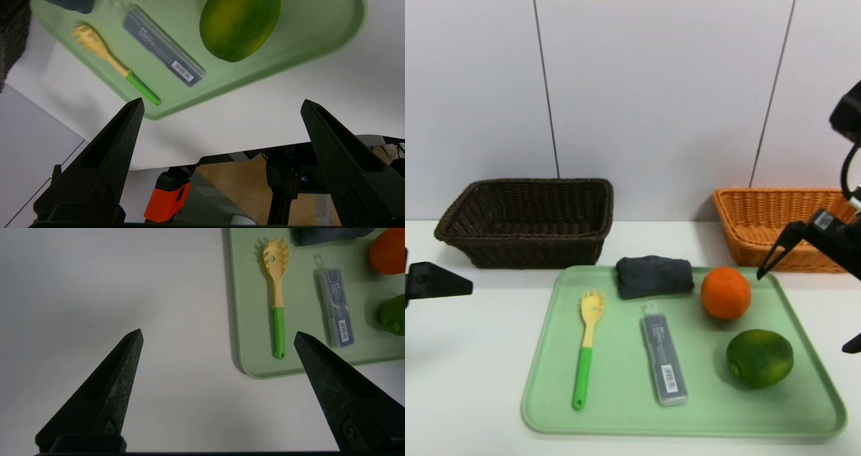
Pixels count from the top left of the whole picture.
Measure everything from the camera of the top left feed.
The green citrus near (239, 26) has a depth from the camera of 16.8cm.
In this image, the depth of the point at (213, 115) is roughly 35.8cm.
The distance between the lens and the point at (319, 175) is 49.3cm.
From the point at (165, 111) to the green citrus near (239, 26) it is 26.1cm.
